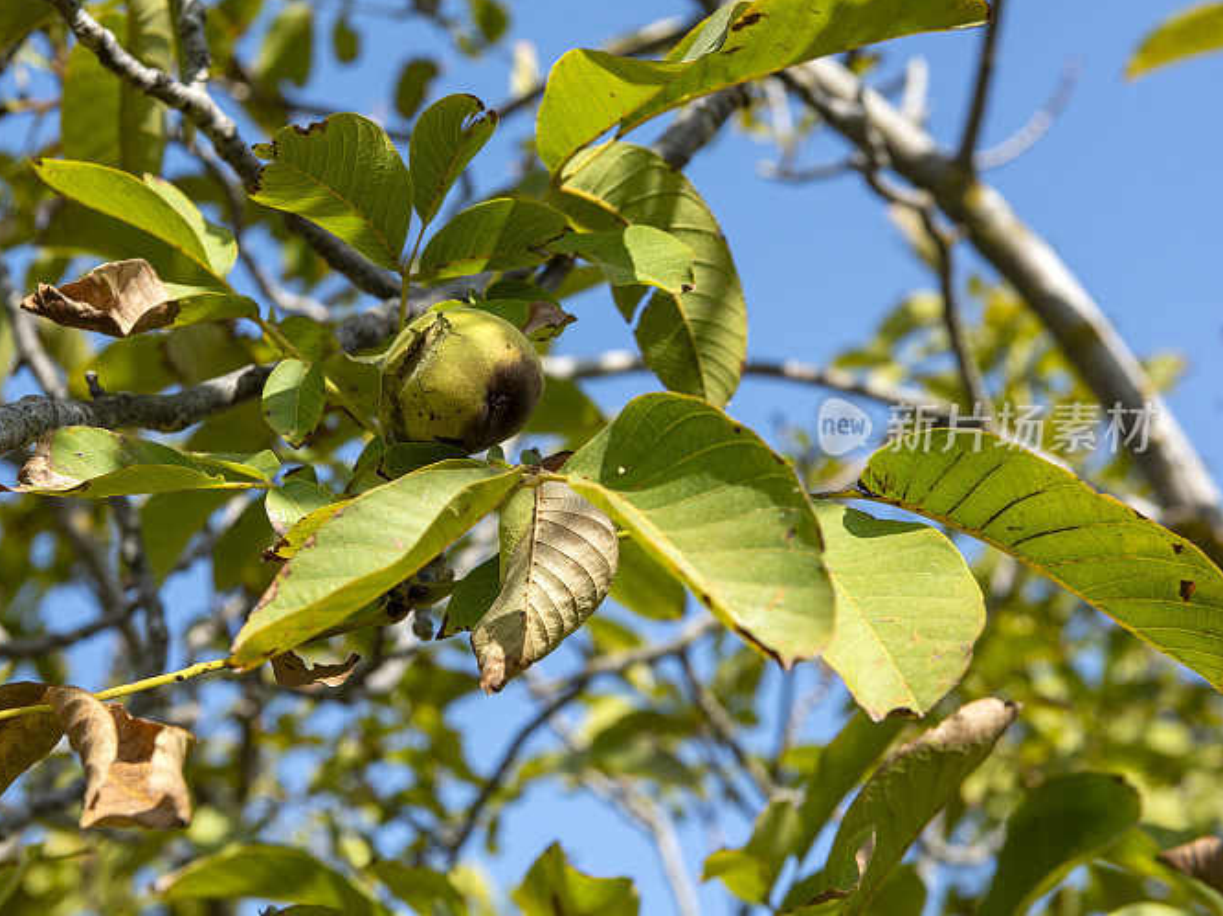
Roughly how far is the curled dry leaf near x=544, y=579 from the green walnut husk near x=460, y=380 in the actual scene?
2.8 inches

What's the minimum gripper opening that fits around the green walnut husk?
1.9 inches

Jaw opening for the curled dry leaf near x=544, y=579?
1.1 inches

